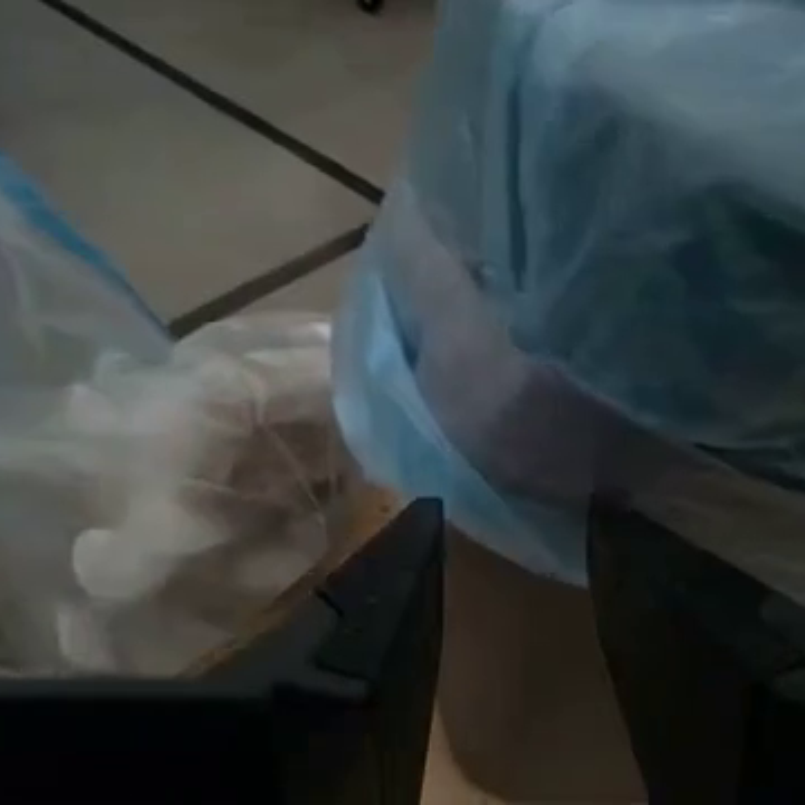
sideways alignment to the bag located at column 16, row 540: 17.6 centimetres to the left
Wrist camera up/down from the tool axis toward the bag located at column 16, row 540: Down
depth to the bag located at column 16, row 540: 27.0 centimetres
